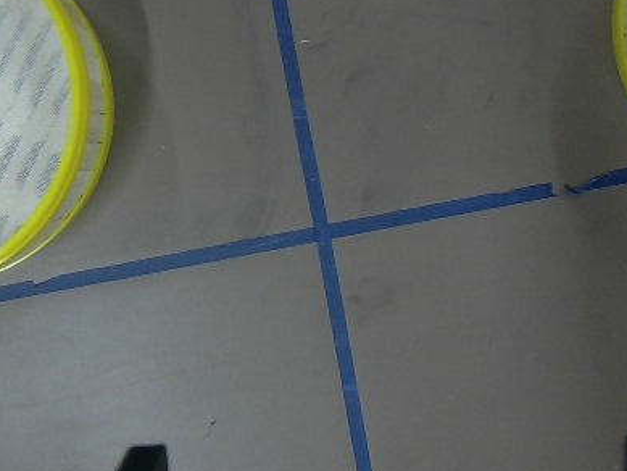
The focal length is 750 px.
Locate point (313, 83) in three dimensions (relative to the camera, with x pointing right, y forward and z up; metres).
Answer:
(0.000, 0.479, 0.099)

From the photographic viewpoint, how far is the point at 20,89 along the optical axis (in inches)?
17.86

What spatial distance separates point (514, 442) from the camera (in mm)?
501

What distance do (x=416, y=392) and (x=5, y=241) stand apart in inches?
10.92

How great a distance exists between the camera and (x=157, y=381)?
0.50 metres

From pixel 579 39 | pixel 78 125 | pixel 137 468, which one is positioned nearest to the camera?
pixel 137 468

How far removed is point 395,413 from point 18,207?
273mm

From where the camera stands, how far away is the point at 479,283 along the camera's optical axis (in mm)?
491

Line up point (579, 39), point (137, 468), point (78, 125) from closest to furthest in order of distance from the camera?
point (137, 468) < point (78, 125) < point (579, 39)

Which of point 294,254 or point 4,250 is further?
point 294,254

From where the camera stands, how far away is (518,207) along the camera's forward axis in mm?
486

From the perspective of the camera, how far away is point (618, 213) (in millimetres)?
485

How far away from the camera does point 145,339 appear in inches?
19.62

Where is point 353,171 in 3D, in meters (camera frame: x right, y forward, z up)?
(0.026, 0.485, 0.042)

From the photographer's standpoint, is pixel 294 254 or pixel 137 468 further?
pixel 294 254

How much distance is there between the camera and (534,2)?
18.60 inches

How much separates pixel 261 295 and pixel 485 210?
15.7cm

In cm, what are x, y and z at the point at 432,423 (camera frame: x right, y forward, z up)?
(7.9, 50.1, -12.4)

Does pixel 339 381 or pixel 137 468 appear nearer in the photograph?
pixel 137 468

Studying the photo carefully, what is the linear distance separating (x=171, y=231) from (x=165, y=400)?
0.11 meters

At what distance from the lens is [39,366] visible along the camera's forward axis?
50.1cm

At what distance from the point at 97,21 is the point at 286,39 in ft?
0.40

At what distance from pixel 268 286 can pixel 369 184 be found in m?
0.09
